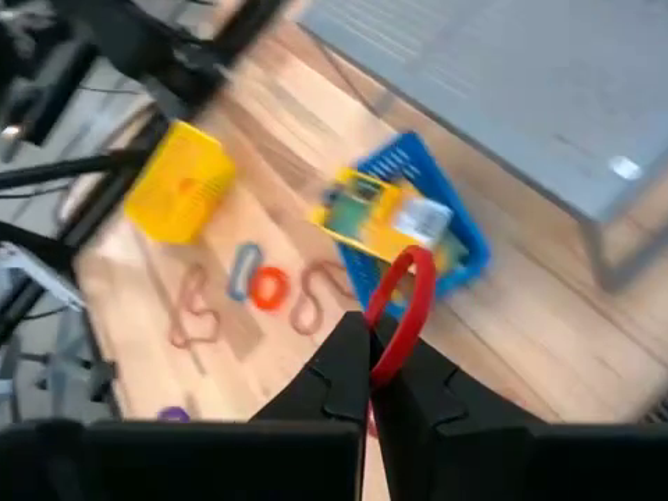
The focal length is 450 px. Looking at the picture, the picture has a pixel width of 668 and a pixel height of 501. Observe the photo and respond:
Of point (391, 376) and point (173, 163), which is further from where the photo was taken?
point (173, 163)

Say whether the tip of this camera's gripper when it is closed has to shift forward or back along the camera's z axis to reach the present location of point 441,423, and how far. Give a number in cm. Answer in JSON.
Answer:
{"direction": "back", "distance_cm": 5.2}

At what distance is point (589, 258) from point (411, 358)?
0.344m

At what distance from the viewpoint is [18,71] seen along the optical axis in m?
0.316

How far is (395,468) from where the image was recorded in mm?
78

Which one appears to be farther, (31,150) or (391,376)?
(31,150)

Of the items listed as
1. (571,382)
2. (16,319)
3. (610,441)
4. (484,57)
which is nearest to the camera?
(610,441)

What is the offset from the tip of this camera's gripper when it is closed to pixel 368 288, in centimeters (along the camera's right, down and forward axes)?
(2.2, 1.5, 29.5)

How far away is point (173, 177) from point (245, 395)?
33.4 centimetres

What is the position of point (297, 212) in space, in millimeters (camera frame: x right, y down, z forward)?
(-44, -45, 539)

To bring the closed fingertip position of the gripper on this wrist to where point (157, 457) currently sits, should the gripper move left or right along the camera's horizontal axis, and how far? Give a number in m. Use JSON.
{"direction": "left", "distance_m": 0.022}

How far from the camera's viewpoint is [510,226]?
1.329ft

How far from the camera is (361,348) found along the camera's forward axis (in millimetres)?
83

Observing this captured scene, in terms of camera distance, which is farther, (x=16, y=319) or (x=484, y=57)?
(x=16, y=319)

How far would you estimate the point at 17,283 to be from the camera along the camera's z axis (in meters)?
0.794

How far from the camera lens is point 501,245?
40.3cm

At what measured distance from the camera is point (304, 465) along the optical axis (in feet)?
0.114

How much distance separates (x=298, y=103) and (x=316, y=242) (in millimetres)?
211

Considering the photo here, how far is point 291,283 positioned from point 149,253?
274 millimetres

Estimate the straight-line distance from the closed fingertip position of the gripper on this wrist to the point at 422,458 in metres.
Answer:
0.048

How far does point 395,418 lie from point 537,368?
324mm

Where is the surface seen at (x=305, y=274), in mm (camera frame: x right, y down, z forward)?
(-32, 27, 502)

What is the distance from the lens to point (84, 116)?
92.8cm

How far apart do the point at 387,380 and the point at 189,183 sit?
2.064 ft

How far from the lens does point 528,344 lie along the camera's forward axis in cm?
36.5

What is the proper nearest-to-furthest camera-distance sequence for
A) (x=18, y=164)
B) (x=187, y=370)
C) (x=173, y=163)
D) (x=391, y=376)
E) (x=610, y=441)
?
(x=610, y=441)
(x=391, y=376)
(x=187, y=370)
(x=173, y=163)
(x=18, y=164)

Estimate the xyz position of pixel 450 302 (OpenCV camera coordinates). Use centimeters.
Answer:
(10.5, 4.7, 40.9)
